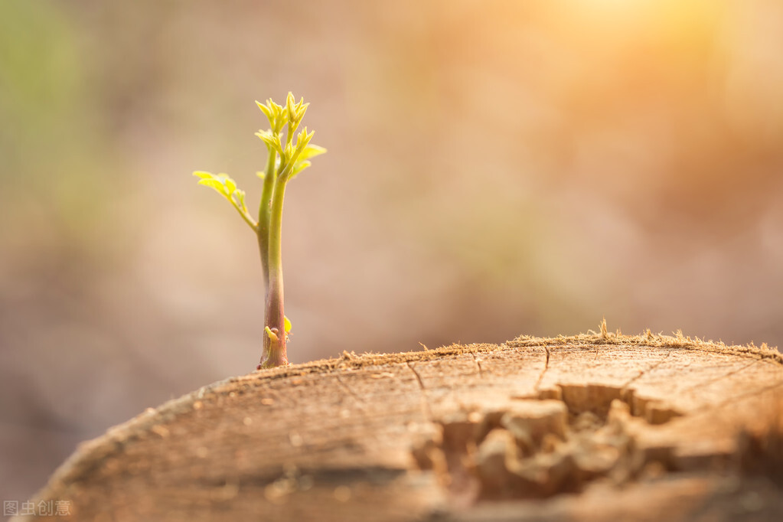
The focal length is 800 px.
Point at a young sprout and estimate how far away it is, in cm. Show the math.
Pixel: (271, 210)
Edges: (266, 367), (290, 92)
Size in pixels = sqrt((290 - 266)**2 + (367 - 92)**2) = 276 px
True size ~ 7.0 cm
Distance = focal length * true size / size in pixels = 800 * 7.0 / 276 = 20.3 cm
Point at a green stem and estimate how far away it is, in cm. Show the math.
Pixel: (275, 285)
Edges: (272, 367), (282, 172)
Size in pixels = sqrt((282 - 272)**2 + (367 - 172)**2) = 195 px
True size ~ 4.9 cm
Distance = focal length * true size / size in pixels = 800 * 4.9 / 195 = 20.1 cm
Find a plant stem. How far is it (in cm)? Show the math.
Pixel: (265, 236)
Edges: (262, 361), (270, 147)
Size in pixels = sqrt((270 - 262)**2 + (361 - 147)**2) = 214 px
True size ~ 5.5 cm
Distance = focal length * true size / size in pixels = 800 * 5.5 / 214 = 20.6 cm
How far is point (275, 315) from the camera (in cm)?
20.1
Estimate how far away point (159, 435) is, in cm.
14.8
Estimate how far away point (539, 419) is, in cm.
14.3
